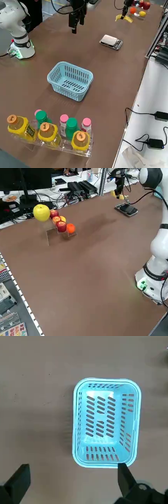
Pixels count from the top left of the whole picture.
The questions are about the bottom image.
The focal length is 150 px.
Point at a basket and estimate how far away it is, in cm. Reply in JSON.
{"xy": [106, 421], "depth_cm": 59.8}
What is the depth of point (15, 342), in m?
0.565
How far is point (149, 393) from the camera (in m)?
0.592
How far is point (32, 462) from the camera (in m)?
0.613
